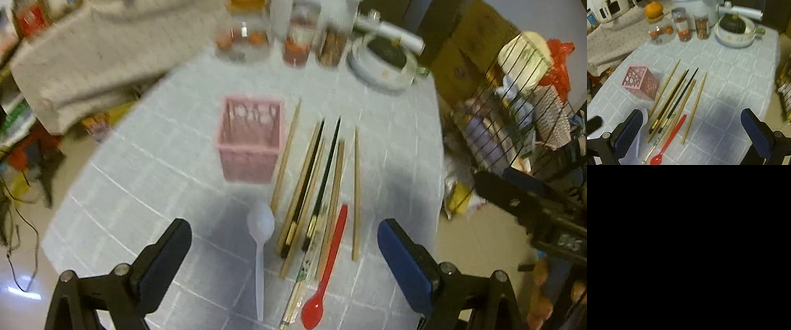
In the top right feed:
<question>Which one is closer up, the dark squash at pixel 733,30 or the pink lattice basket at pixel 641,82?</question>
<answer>Weighing the dark squash at pixel 733,30 against the pink lattice basket at pixel 641,82 for camera distance, the nearer is the pink lattice basket.</answer>
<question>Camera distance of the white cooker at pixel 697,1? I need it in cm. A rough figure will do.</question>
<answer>The range from the camera to the white cooker at pixel 697,1 is 38 cm.</answer>
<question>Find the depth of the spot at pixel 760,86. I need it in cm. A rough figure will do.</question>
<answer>The picture puts the spot at pixel 760,86 at a depth of 32 cm.</answer>
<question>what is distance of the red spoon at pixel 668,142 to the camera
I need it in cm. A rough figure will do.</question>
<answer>From the lens, the red spoon at pixel 668,142 is about 29 cm away.</answer>
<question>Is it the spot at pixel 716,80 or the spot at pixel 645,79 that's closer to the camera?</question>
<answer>Of the spot at pixel 716,80 and the spot at pixel 645,79, the lower depth value goes to the spot at pixel 645,79.</answer>
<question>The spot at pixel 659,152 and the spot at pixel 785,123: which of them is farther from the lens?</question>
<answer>From the camera's viewpoint, the farther of the spot at pixel 659,152 and the spot at pixel 785,123 is the spot at pixel 785,123.</answer>
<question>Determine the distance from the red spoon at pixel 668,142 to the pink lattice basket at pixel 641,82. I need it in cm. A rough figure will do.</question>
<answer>The straight-line distance between the red spoon at pixel 668,142 and the pink lattice basket at pixel 641,82 is 18 cm.</answer>
